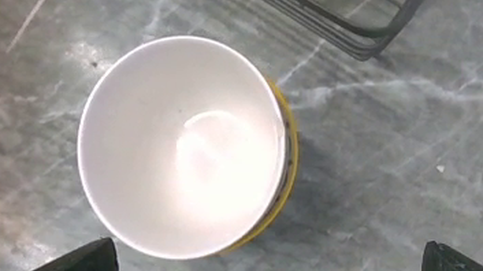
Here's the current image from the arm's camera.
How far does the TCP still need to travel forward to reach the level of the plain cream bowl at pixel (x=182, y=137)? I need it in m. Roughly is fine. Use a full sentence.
Depth-wise, along the approach, the plain cream bowl lies in front of the fingers by 0.17m.
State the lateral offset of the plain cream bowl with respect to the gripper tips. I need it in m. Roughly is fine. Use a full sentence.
Measured left/right from the fingertips, the plain cream bowl sits 0.06m to the left.
